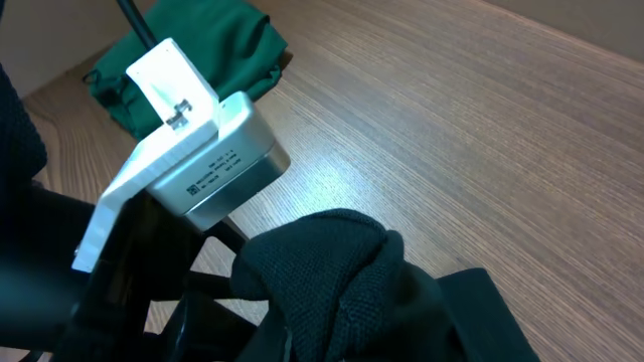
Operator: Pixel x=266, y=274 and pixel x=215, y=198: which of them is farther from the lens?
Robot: I'd go with pixel x=215, y=198.
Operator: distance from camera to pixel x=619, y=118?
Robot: The depth is 29.4cm.
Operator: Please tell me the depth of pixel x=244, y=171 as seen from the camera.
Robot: Close to 10.9cm.
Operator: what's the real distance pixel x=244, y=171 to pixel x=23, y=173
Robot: They're about 8.4cm apart.
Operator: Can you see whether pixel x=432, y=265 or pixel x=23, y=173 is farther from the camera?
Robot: Pixel x=432, y=265 is further away.
